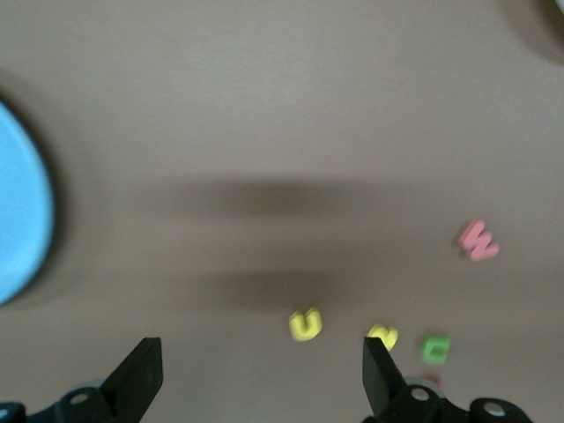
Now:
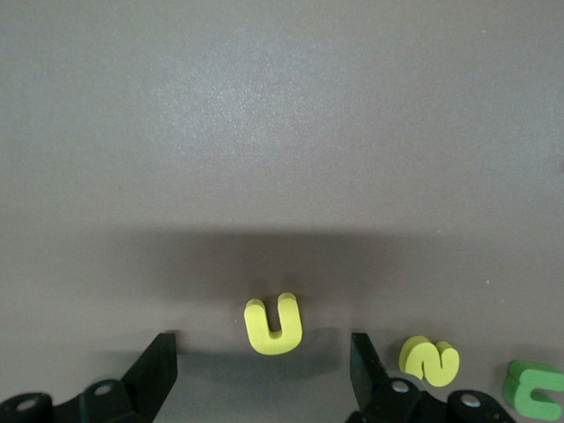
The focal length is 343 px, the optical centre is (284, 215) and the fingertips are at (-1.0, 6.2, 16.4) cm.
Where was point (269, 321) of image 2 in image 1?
[303, 324]
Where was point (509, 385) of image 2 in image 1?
[421, 348]
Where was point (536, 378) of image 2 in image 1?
[434, 343]
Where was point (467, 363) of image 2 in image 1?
[402, 337]
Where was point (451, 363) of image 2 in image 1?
[393, 337]
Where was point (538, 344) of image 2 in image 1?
[438, 326]
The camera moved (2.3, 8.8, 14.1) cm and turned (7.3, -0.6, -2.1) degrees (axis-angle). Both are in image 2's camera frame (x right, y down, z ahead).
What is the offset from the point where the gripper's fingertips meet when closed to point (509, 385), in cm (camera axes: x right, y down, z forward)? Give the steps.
Same point in image 1: (421, 348)
Lens distortion: small
Without the rotation = (421, 348) rotated by (-7.3, 0.6, 2.1) degrees = (428, 407)
Disparity in x = 428 - 509 = -81 px
Pixels from centre = 428 - 284 = 144 px
Depth = (focal length * move right - pixels from centre * move ahead) / disparity = (343 * 2.3 - 144 * 14.1) / (-81) = (788.9 - 2030.4) / (-81) = -1241.5 / (-81) = 15.3 cm
Right of the camera: about 10.2 cm
Down from the camera: about 7.7 cm
Offset = (right, down, depth) - fingertips = (10.2, 7.7, 15.3) - (-1.0, 6.2, 16.4) = (11.2, 1.5, -1.1) cm
If I closed now, would that point be between the fingertips? no
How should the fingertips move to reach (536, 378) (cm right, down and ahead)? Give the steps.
Same point in image 1: (434, 343)
Lens distortion: small
Without the rotation = (434, 343) rotated by (-7.3, 0.6, 2.1) degrees = (442, 402)
Disparity in x = 442 - 536 = -94 px
Pixels from centre = 442 - 284 = 158 px
Depth = (focal length * move right - pixels from centre * move ahead) / disparity = (343 * 2.3 - 158 * 14.1) / (-94) = (788.9 - 2227.8) / (-94) = -1438.9 / (-94) = 15.3 cm
Right of the camera = (x - centre x) * depth / focal length = (536 - 284) * 15.3 / 343 = 11.2 cm
Down from the camera = (y - centre y) * depth / focal length = (378 - 215) * 15.3 / 343 = 7.3 cm
Offset = (right, down, depth) - fingertips = (11.2, 7.3, 15.3) - (-1.0, 6.2, 16.4) = (12.2, 1.1, -1.1) cm
If I closed now, would that point be between the fingertips? no
